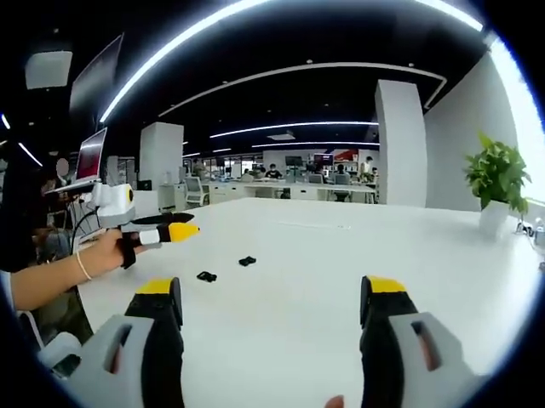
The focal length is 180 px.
How far from the camera would you say the spot at pixel (392, 278) is (m)? Leave out the unit.
0.24

i need the depth for the spot at pixel (351, 148)
Answer in m. Leave out the unit.
4.84

What depth would a depth sensor at the camera report for the spot at pixel (364, 160) (m)? Leave out the unit.
4.73

Need the farther of the spot at pixel (152, 92) and the spot at pixel (193, 212) from the camera.
spot at pixel (152, 92)

The spot at pixel (198, 97) and the spot at pixel (313, 191): which of them is farther from the lens?
spot at pixel (198, 97)

